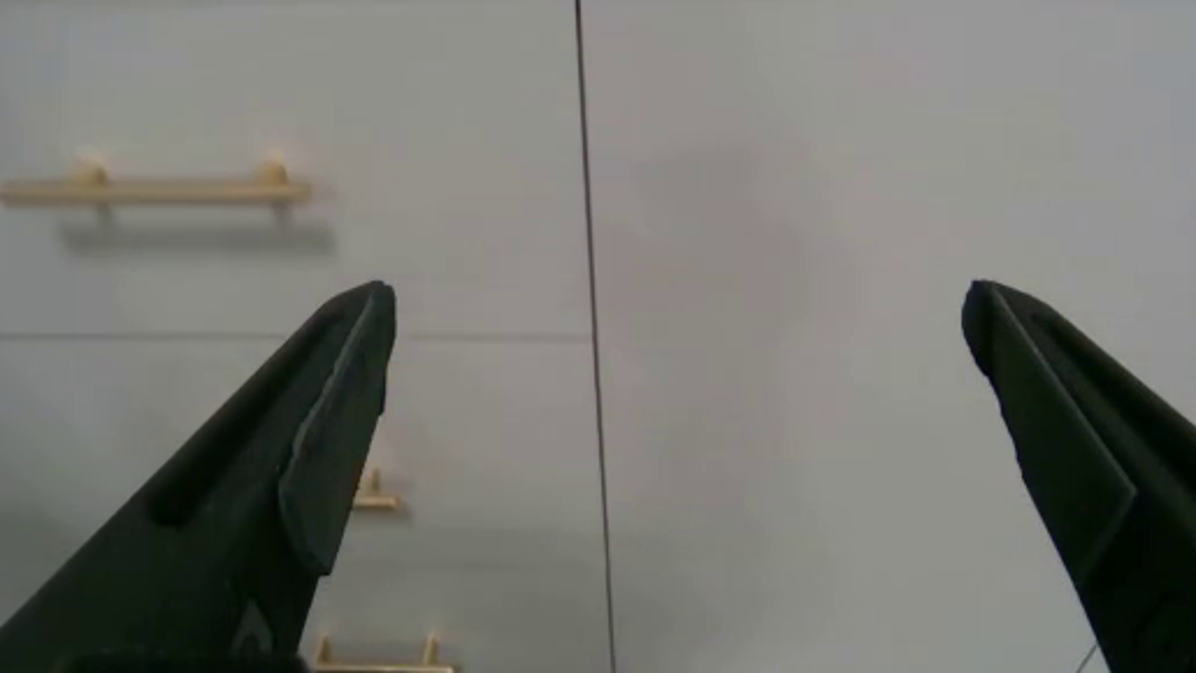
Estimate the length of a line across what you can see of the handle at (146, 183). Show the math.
True size ≈ 14.6 cm
Opposite edges: (1, 185), (302, 181)
Size in the image = √((302 − 1)² + (185 − 181)²) = 301 px
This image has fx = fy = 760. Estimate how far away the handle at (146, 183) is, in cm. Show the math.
Distance from the camera = focal length × true size ÷ size in the image = 760 × 14.6 ÷ 301 = 36.9 cm
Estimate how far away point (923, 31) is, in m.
0.31
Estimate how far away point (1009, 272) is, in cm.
39.4
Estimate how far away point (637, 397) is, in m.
0.45
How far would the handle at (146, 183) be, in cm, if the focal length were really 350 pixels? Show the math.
Distance from the camera = focal length × true size ÷ size in the image = 350 × 14.6 ÷ 301 = 17.0 cm
